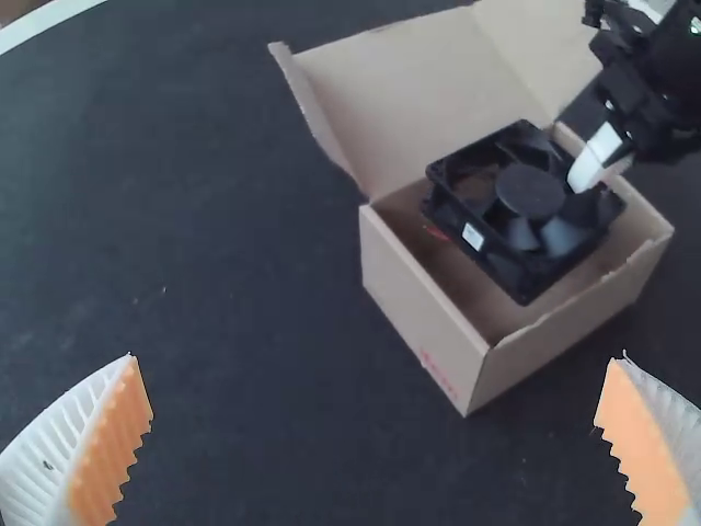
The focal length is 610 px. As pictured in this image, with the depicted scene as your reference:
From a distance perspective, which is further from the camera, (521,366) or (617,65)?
(521,366)

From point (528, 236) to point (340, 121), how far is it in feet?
0.487

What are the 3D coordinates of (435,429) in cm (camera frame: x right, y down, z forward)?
(3.7, 10.1, 38.1)

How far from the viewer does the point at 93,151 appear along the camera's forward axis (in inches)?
21.39

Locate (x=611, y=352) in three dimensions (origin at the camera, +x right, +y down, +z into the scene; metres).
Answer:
(0.173, 0.058, 0.414)

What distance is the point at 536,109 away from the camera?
0.419m

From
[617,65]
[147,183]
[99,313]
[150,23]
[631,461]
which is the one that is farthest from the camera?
[150,23]

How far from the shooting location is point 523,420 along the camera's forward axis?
384mm

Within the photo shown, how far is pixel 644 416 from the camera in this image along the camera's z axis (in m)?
0.104

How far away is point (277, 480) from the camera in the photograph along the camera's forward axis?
359 mm

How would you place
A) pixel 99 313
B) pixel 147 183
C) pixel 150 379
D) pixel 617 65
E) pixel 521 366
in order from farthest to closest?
pixel 147 183 → pixel 99 313 → pixel 150 379 → pixel 521 366 → pixel 617 65

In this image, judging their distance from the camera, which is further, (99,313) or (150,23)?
(150,23)

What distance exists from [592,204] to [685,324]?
0.592 ft

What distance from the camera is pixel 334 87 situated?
0.395 m

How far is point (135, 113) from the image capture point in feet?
1.894

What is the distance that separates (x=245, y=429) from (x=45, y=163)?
0.377 m

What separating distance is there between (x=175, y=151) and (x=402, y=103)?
0.250 meters

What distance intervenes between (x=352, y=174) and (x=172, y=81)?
14.20 inches

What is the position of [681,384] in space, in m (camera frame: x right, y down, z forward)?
(0.229, 0.083, 0.395)

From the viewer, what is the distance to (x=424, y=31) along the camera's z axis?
1.394 ft

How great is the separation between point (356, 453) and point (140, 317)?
7.63 inches

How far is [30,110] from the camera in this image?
0.598 metres

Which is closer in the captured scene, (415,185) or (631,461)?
(631,461)
